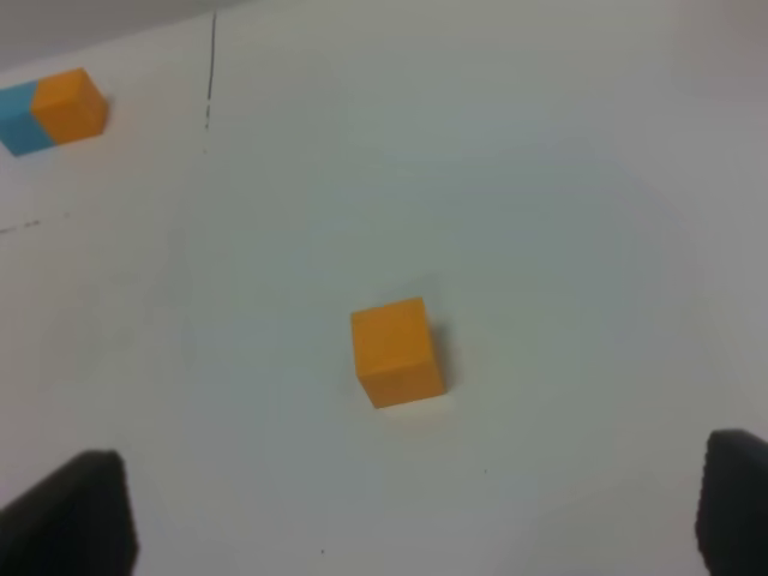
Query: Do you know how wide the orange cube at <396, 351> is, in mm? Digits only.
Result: 36
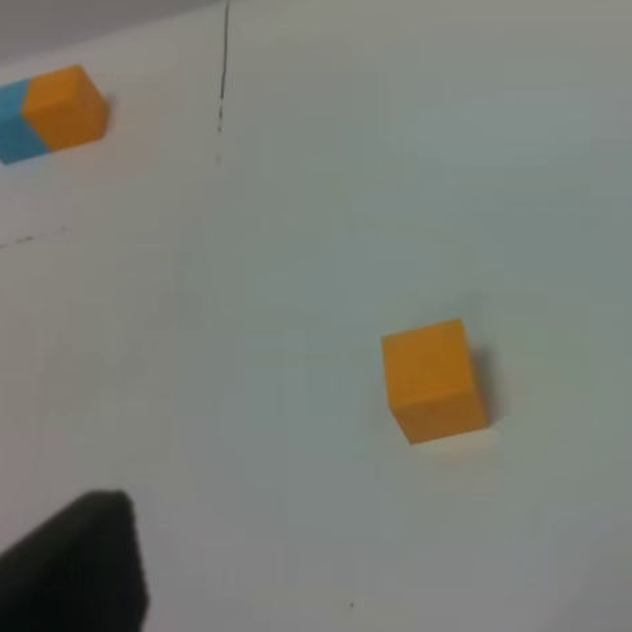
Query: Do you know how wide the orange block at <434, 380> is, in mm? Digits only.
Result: 37
